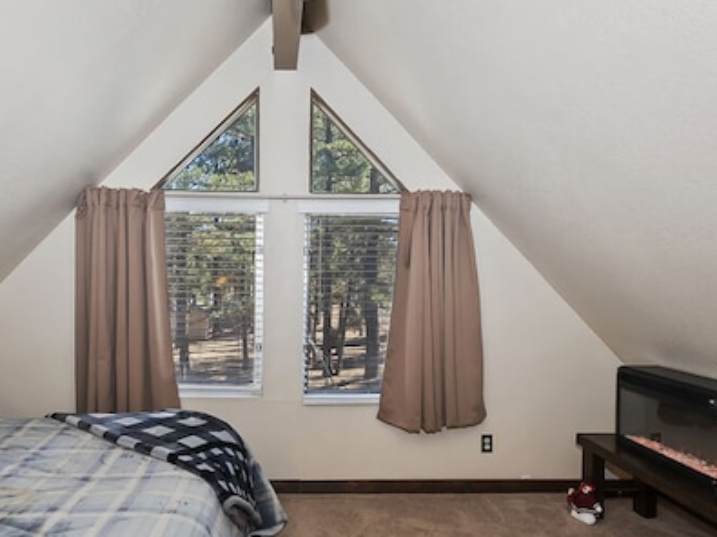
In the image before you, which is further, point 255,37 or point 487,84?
point 255,37

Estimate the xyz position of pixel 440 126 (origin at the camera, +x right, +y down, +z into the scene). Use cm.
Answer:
(43, -78, 305)

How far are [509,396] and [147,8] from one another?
2.98 metres

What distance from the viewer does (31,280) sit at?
3253 mm

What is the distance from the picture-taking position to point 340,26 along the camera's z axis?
309cm

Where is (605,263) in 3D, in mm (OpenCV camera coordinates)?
(1168, -24, 2774)

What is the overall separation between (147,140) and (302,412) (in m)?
1.97

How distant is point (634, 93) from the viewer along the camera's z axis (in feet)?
5.67

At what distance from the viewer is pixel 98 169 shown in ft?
10.3

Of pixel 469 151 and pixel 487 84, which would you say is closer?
pixel 487 84

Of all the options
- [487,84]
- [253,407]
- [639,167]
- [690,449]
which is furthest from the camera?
[253,407]

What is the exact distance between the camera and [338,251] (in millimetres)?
3562

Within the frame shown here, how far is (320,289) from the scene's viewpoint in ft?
11.6

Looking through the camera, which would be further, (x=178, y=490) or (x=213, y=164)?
(x=213, y=164)

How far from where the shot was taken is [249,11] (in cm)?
310

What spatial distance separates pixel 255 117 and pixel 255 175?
38 centimetres

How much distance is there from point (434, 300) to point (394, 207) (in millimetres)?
639

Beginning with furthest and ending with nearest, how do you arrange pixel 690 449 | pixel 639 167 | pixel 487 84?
pixel 690 449 → pixel 487 84 → pixel 639 167

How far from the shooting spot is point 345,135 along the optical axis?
356 cm

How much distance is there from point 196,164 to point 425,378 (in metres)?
1.96

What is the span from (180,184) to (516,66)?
7.17 ft

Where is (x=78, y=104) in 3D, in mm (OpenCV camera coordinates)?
(-1245, -731, 2337)

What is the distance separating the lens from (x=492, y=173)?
118 inches
